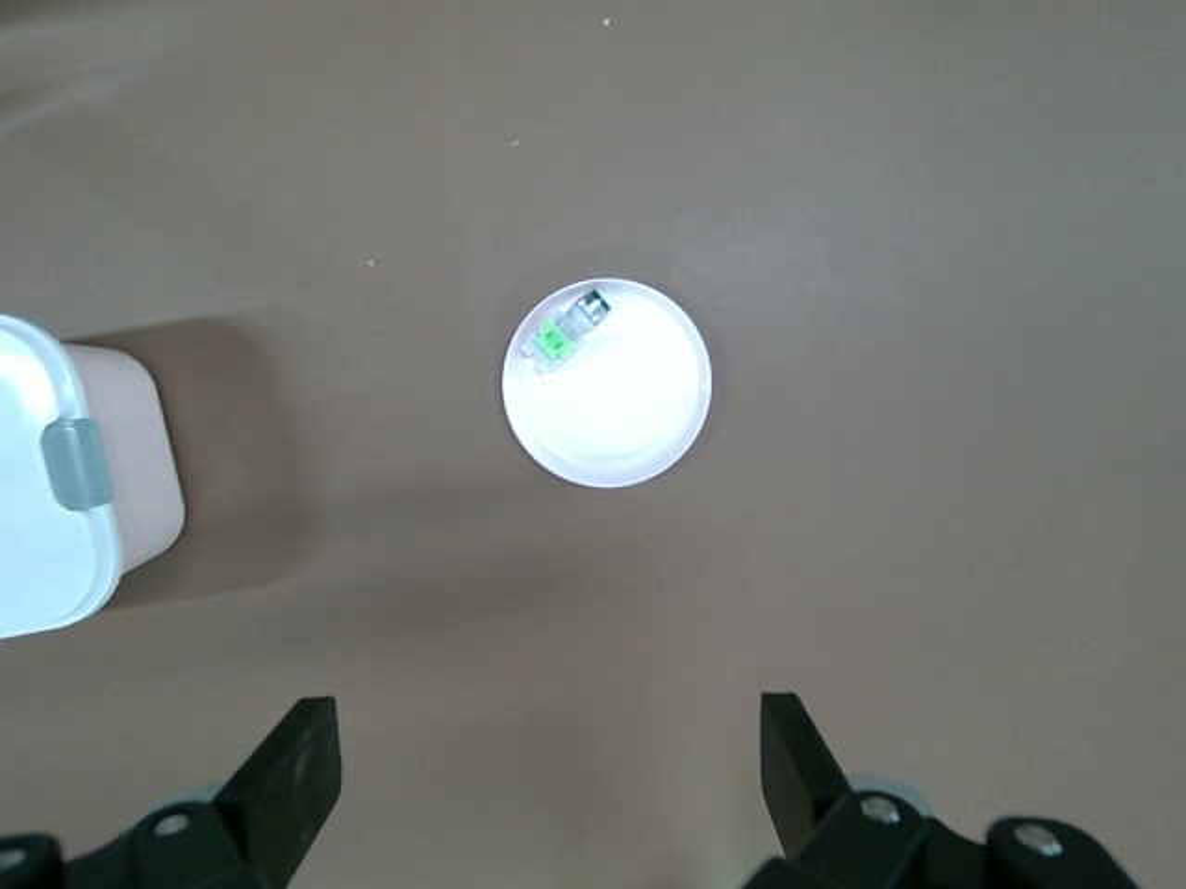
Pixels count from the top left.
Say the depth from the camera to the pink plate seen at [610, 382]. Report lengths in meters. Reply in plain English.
In camera coordinates, the pink plate seen at [610, 382] has a depth of 0.653 meters.
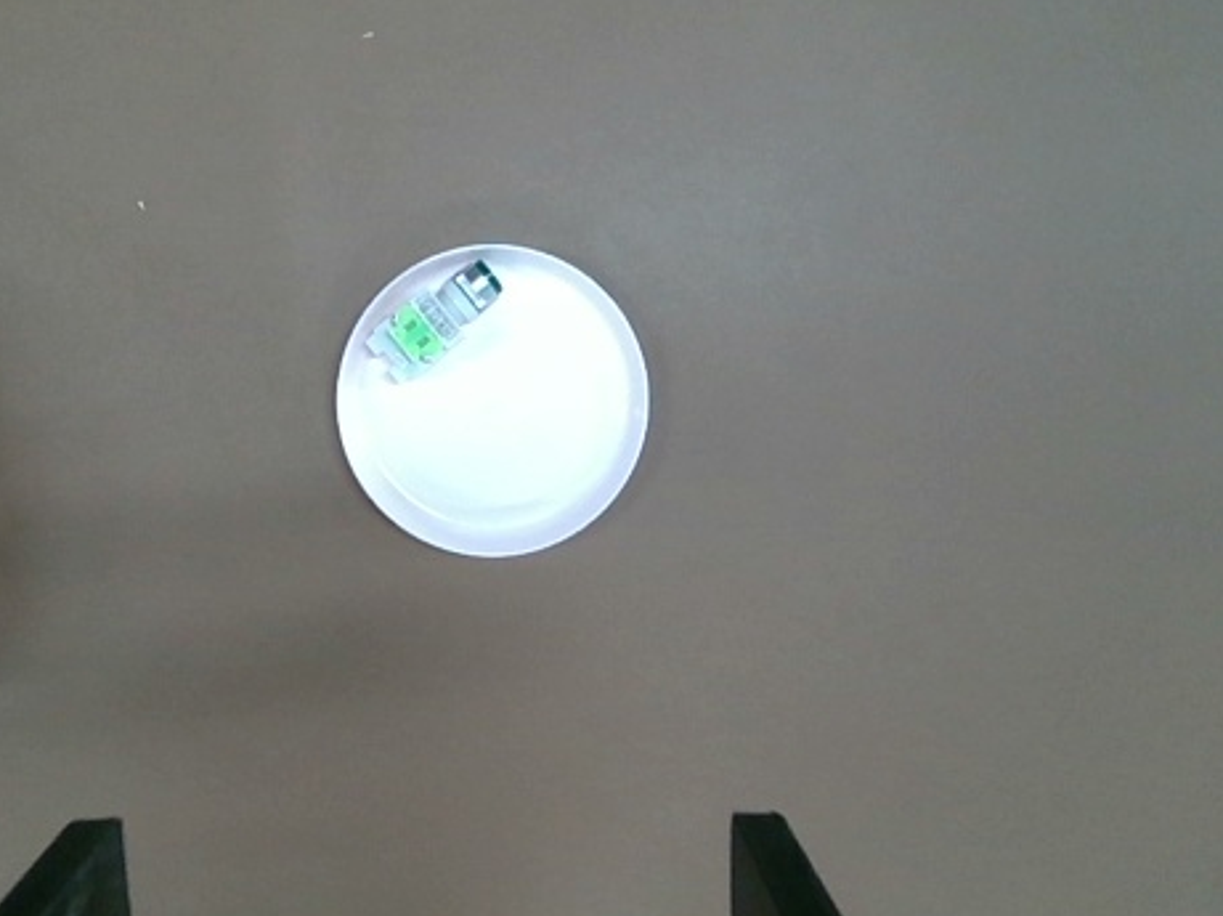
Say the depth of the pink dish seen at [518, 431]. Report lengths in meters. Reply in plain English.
In camera coordinates, the pink dish seen at [518, 431] has a depth of 0.626 meters.
